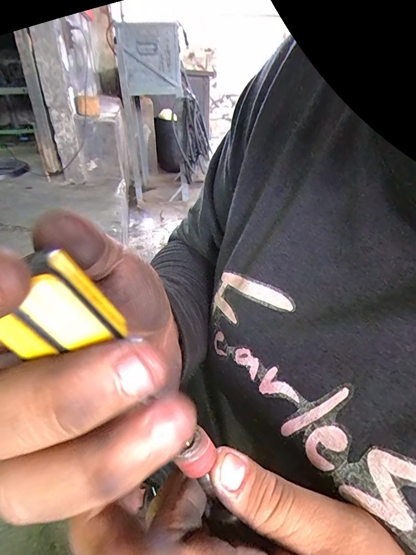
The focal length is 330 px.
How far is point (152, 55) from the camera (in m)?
1.529
